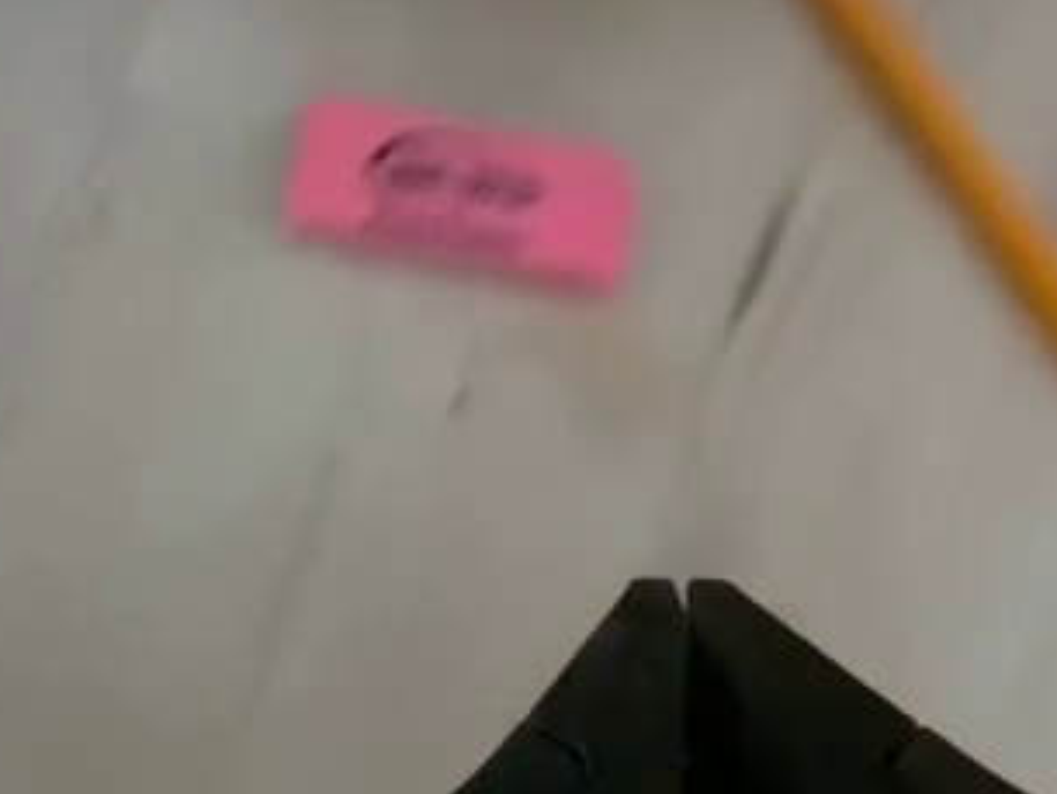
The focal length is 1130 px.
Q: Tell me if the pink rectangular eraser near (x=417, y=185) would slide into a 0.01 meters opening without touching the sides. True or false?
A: False
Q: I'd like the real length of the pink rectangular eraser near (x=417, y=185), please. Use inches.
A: 2 inches
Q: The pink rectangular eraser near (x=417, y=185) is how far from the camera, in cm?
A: 17 centimeters
